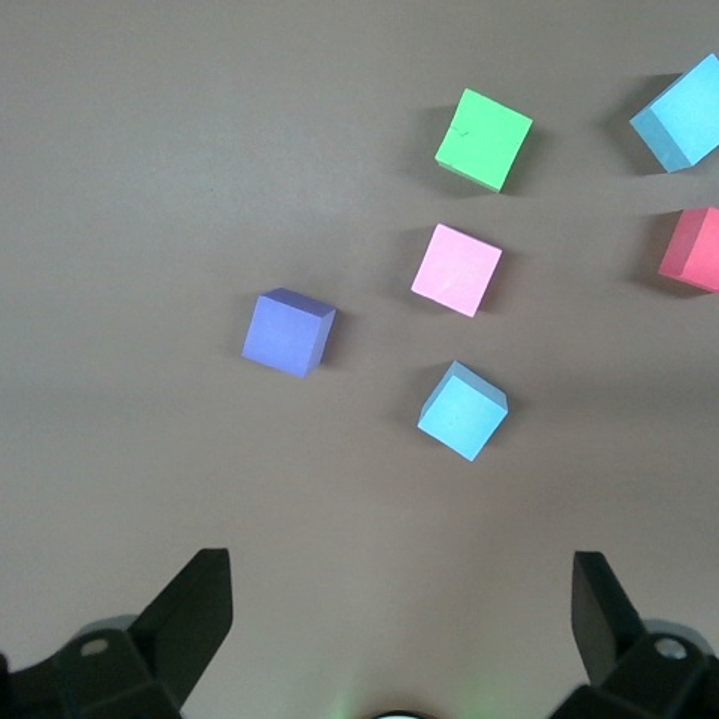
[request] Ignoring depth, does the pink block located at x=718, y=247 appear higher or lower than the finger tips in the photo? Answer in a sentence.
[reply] The pink block located at x=718, y=247 is higher in the photo.
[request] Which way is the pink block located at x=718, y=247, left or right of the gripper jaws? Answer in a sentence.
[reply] That's right.
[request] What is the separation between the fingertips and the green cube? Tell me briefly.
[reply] About 15.6 in.
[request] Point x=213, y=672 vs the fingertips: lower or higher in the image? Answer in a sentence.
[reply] Point x=213, y=672 is lower in the image.
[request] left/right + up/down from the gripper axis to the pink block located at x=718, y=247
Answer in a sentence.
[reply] Shift 9.6 in right and 5.2 in up.
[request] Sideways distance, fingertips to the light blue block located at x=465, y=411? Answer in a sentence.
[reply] I'd say 1.4 in right.
